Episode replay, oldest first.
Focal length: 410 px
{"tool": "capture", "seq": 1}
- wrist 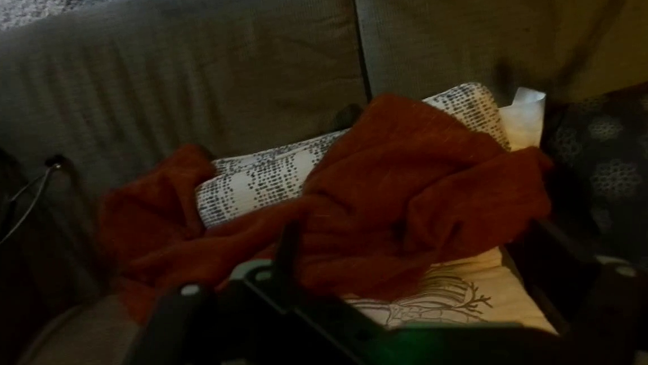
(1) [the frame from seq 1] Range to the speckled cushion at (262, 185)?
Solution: 28.4 inches.
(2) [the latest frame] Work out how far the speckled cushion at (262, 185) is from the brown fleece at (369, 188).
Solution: 7.7 inches.
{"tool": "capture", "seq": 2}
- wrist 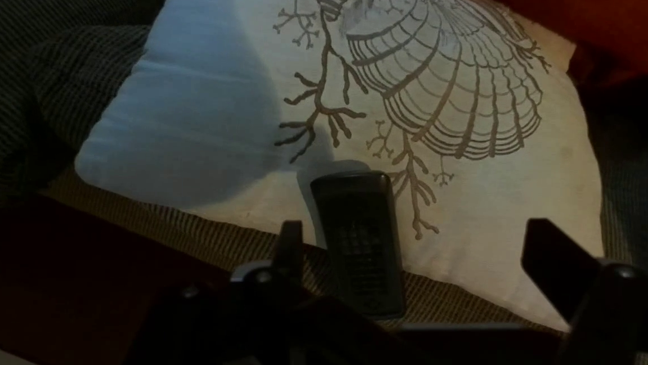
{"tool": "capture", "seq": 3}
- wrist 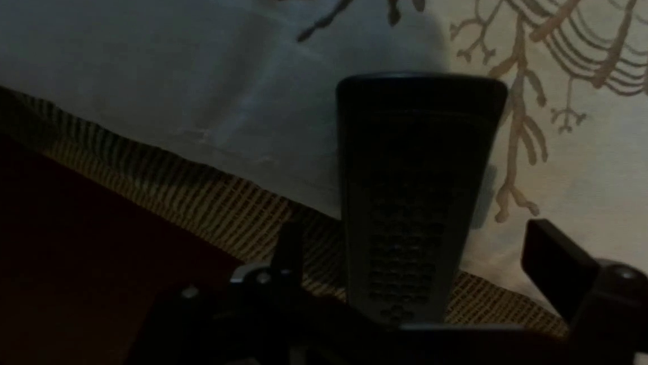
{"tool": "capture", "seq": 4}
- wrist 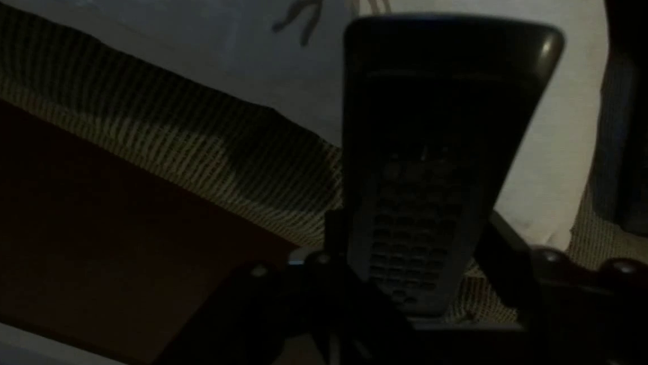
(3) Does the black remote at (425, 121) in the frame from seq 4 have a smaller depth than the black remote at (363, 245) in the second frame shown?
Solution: Yes.
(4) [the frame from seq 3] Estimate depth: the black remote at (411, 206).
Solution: 5.9 inches.
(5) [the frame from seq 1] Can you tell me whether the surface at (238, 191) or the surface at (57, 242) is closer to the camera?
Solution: The surface at (238, 191).
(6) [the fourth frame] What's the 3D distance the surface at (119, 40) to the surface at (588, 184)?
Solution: 17.3 inches.
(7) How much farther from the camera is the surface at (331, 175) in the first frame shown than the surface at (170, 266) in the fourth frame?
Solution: 5.6 inches.
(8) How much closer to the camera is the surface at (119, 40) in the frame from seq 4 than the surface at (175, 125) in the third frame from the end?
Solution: 4.3 inches.
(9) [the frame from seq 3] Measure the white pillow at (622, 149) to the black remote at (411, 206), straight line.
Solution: 3.9 inches.
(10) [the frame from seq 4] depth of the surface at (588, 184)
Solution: 16.5 inches.
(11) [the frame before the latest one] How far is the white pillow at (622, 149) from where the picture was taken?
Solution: 6.7 inches.
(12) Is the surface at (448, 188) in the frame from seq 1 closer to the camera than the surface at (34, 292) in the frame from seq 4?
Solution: No.
